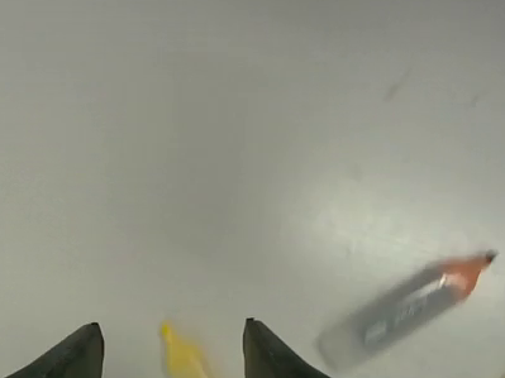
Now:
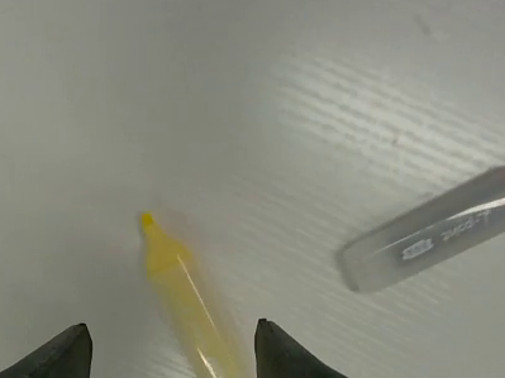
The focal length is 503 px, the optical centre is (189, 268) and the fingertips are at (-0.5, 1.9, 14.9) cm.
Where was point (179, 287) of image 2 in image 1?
out of view
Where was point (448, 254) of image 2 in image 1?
[400, 336]
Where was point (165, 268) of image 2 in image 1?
[182, 367]
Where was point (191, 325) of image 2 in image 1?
out of view
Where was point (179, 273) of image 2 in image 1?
[194, 371]
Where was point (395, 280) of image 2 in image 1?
[363, 358]
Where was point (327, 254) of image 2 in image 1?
[308, 343]
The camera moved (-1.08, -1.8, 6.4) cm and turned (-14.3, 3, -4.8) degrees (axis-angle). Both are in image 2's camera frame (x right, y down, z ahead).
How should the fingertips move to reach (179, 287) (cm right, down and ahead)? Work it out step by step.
In image 1: out of view, so can't triangulate
Estimated depth ~ 22.8 cm
Right of the camera = (x - centre x) * depth / focal length = (179 - 189) * 22.8 / 503 = -0.5 cm
Down from the camera = (y - centre y) * depth / focal length = (287 - 268) * 22.8 / 503 = 0.9 cm
Offset = (right, down, depth) - fingertips = (-0.5, 0.9, 22.8) - (-0.5, 1.9, 14.9) = (0.0, -1.0, 7.9) cm
Between the fingers? no
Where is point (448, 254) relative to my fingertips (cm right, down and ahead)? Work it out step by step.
In image 1: (400, 336)
Lens distortion: small
Without the rotation = (400, 336) rotated by (14.3, -3, 4.8) degrees = (367, 226)
Parallax in x = 367 - 448 = -81 px
Pixels from centre = 367 - 189 = 178 px
Depth = (focal length * move right - pixels from centre * move ahead) / parallax = (503 * (-1.08) - 178 * 6.4) / (-81) = (-543.24 - 1139.2) / (-81) = -1682.44 / (-81) = 20.8 cm
Right of the camera = (x - centre x) * depth / focal length = (448 - 189) * 20.8 / 503 = 10.7 cm
Down from the camera = (y - centre y) * depth / focal length = (254 - 268) * 20.8 / 503 = -0.6 cm
Offset = (right, down, depth) - fingertips = (10.7, -0.6, 20.8) - (-0.5, 1.9, 14.9) = (11.2, -2.5, 5.9) cm
Between the fingers? no
